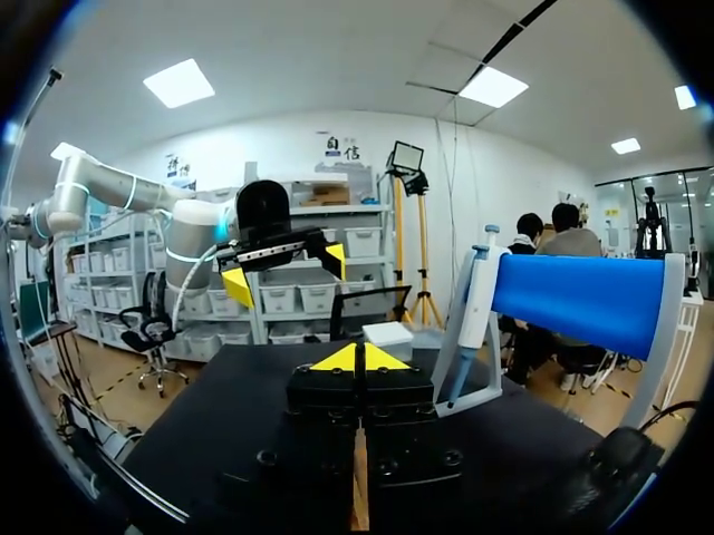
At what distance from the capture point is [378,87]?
1890 millimetres

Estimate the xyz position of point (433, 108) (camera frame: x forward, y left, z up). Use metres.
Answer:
(2.262, -0.840, 1.789)

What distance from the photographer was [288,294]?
1.793 metres

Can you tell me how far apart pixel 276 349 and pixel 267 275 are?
162.0cm

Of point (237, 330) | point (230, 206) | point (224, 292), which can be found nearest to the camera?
point (230, 206)

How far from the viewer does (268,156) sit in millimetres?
2203

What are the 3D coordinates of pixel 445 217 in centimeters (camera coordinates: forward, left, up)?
(253.2, -95.0, 48.8)

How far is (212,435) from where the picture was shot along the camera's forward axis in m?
0.243

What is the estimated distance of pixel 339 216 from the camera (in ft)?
7.511

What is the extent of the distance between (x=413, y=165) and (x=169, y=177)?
2.764 m

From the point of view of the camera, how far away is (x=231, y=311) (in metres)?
1.686

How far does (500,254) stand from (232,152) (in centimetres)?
275.3

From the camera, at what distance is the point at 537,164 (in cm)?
280.6

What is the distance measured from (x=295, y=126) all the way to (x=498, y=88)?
2.234m

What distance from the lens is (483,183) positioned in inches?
103.31

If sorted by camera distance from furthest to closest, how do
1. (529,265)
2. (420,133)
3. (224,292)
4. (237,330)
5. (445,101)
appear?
(420,133)
(445,101)
(237,330)
(224,292)
(529,265)

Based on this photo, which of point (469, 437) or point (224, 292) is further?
point (224, 292)

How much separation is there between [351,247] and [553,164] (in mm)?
3986

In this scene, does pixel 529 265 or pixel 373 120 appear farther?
pixel 373 120

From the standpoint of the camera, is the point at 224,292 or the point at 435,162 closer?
the point at 224,292

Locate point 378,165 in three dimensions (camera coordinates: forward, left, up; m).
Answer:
(2.396, -0.181, 1.028)

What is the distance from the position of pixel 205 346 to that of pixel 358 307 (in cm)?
155.2

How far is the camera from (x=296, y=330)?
6.405ft
